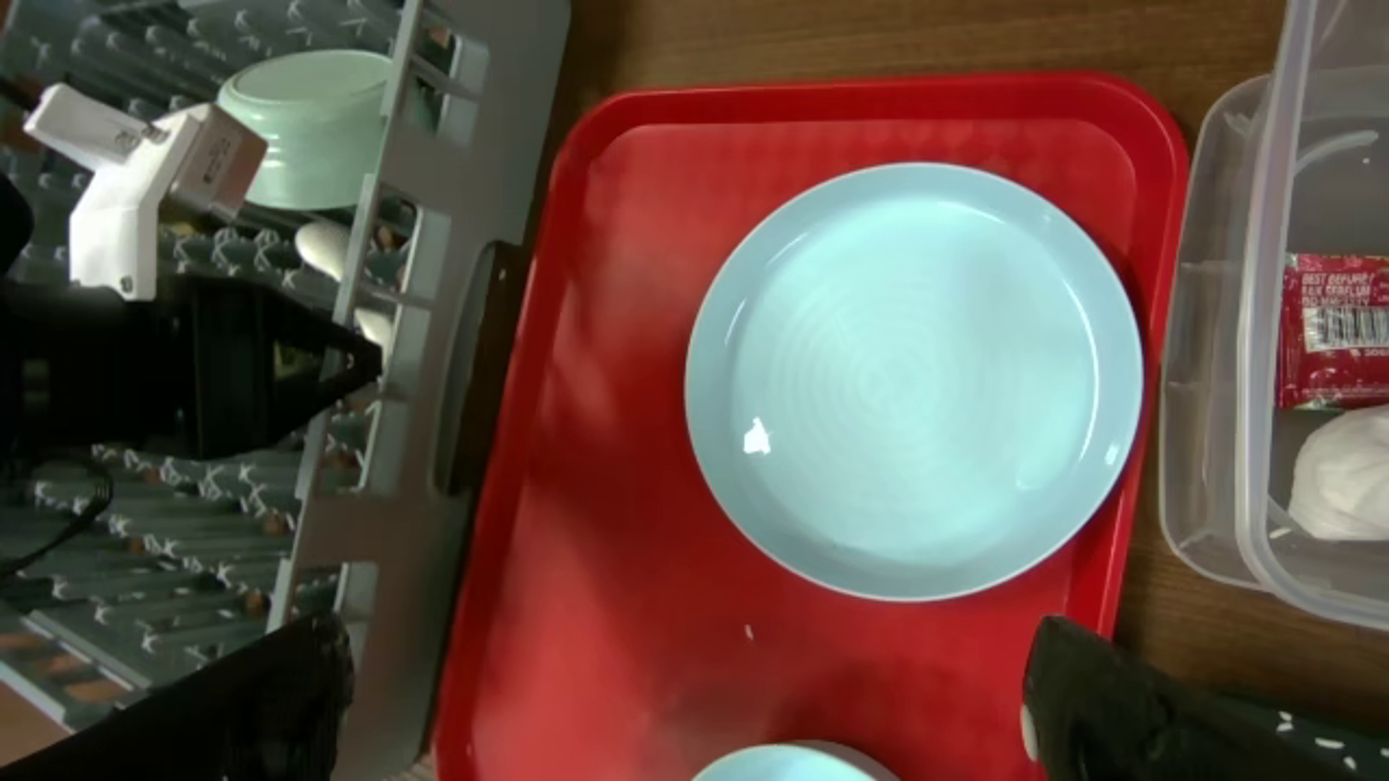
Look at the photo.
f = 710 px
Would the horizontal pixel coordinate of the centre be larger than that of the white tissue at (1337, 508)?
no

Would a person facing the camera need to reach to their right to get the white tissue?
no

